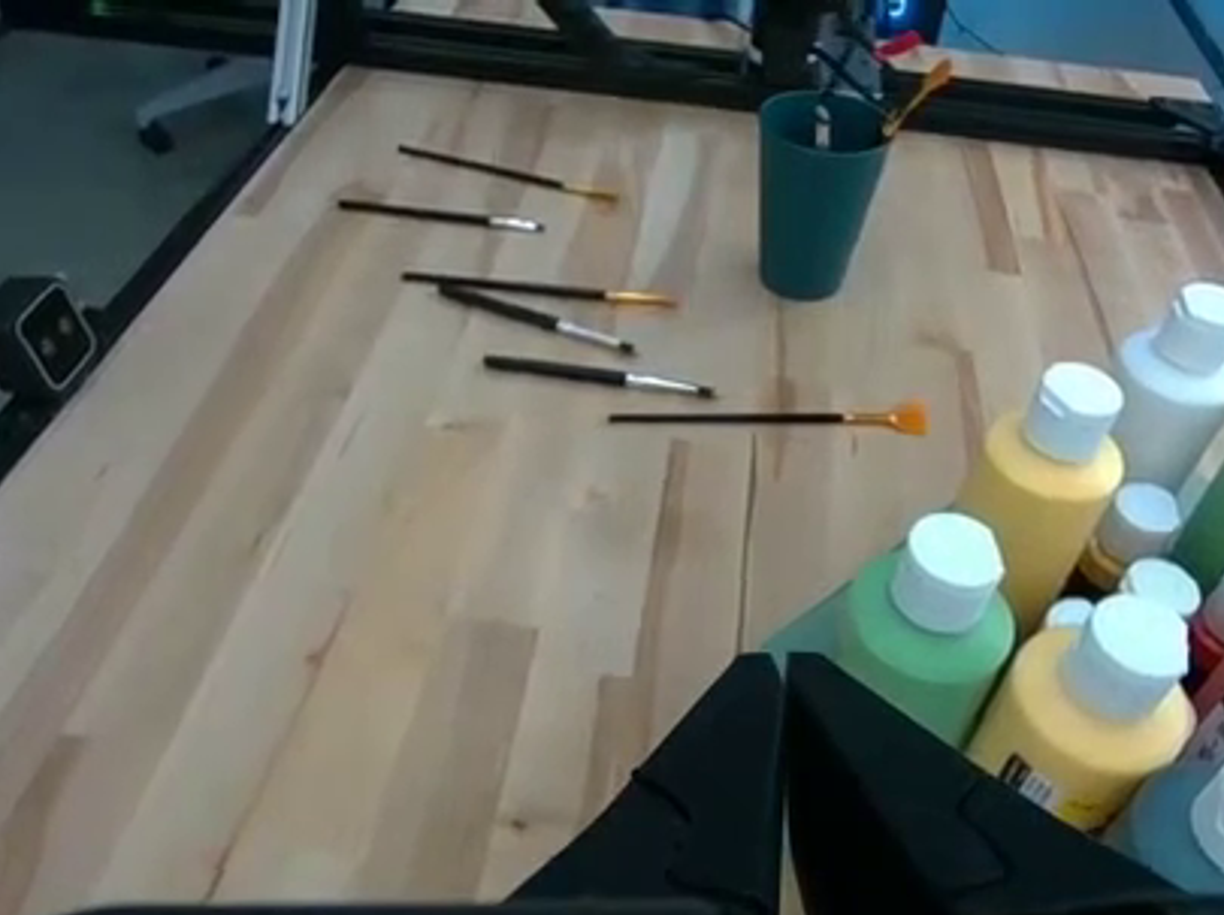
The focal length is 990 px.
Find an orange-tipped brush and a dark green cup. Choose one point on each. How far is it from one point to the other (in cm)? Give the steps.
Orange-tipped brush: at (905, 418), depth ≈ 55.7 cm
Dark green cup: at (817, 182), depth ≈ 56.3 cm
Offset in the image plane ≈ 14.5 cm
Depth offset = 56.3 - 55.7 = 0.6 cm
Total distance = sqrt(offset in the image plane^2 + depth offset^2) = sqrt(14.5^2 + 0.6^2) = 14.5 cm
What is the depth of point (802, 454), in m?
0.530
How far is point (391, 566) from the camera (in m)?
0.455
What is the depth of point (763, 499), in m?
0.504
